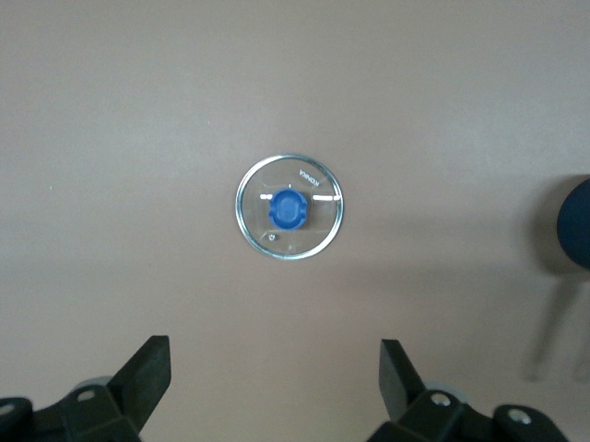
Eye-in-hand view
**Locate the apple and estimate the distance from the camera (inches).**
no apple in this image

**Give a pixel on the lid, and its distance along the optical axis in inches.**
x=313, y=234, 23 inches

